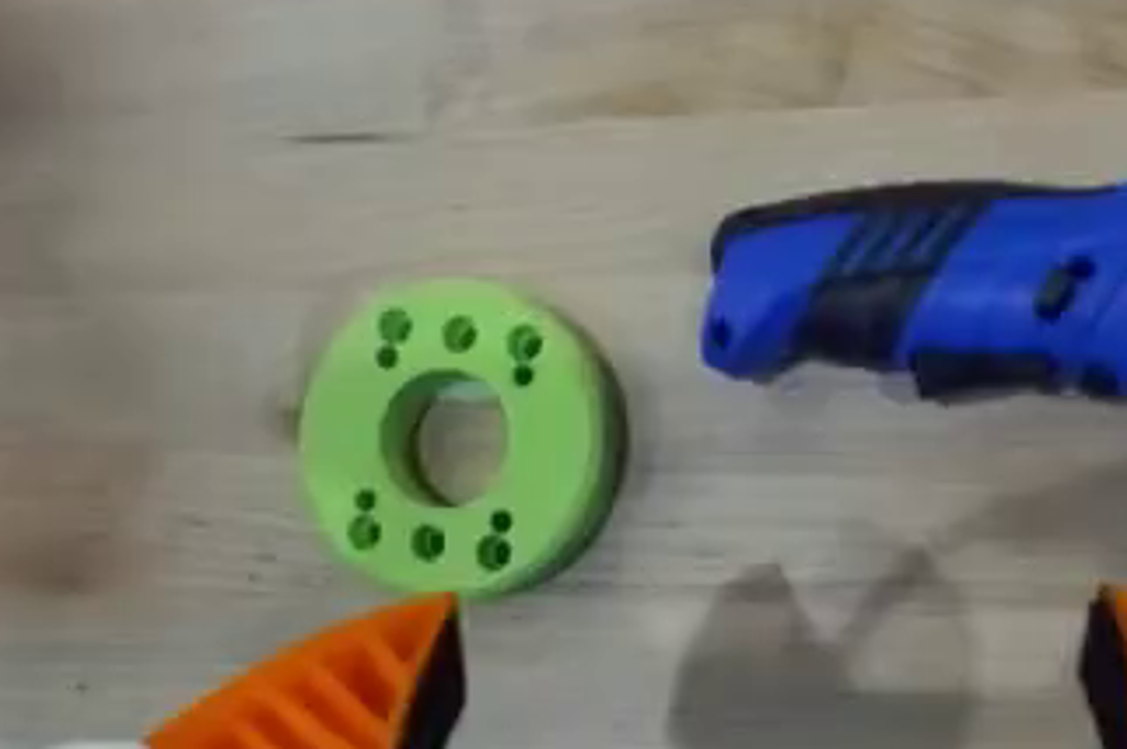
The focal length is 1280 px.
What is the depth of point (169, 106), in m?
0.393
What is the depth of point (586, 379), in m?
0.343
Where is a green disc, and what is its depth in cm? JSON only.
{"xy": [439, 334], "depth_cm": 35.0}
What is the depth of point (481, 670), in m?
0.368
